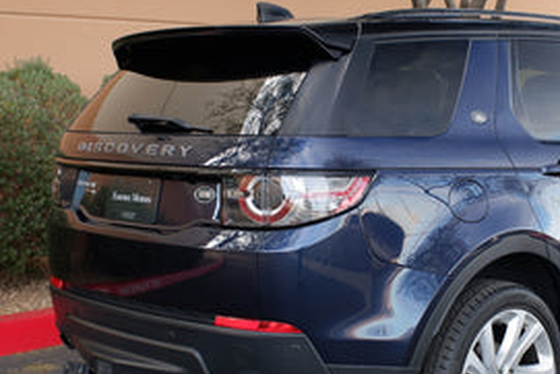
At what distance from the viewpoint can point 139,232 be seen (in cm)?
345

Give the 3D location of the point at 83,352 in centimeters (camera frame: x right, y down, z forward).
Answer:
(-74, 63, 373)

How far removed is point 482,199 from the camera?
3.42m

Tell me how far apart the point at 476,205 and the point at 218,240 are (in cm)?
94

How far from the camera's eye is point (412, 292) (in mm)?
3184

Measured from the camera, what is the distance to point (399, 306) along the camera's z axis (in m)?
3.16

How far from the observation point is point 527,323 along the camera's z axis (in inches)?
142

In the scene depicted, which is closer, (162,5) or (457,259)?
(457,259)

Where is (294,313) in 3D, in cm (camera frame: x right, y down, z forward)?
(5, 41, 307)

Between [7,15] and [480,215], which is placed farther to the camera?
[7,15]

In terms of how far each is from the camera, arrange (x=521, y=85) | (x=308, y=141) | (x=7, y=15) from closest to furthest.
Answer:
(x=308, y=141)
(x=521, y=85)
(x=7, y=15)

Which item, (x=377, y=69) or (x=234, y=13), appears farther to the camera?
(x=234, y=13)

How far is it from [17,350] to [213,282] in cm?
310

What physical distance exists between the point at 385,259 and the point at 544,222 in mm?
816

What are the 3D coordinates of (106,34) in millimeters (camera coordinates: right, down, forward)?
(-1890, -1680, 10841)

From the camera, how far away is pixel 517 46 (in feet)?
12.6

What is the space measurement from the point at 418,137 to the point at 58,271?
1.54 metres

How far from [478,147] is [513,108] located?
0.33m

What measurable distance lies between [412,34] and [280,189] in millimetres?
889

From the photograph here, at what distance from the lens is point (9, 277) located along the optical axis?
276 inches

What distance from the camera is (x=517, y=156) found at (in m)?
3.60

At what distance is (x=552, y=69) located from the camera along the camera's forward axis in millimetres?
3960

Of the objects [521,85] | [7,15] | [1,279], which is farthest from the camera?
[7,15]
